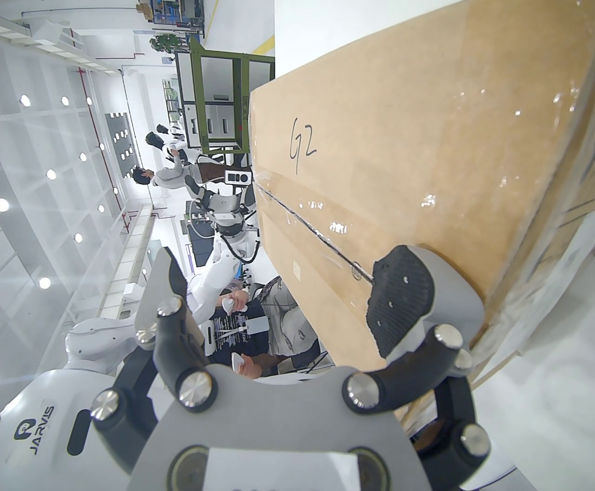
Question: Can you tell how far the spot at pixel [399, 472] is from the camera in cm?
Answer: 4.1 centimetres

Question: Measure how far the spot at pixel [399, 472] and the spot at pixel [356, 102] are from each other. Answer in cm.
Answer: 13.3 centimetres

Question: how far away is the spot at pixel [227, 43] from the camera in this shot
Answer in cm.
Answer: 329.2 centimetres

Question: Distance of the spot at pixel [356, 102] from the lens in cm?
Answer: 10.7 centimetres

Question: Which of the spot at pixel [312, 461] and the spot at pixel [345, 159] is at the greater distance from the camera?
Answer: the spot at pixel [345, 159]

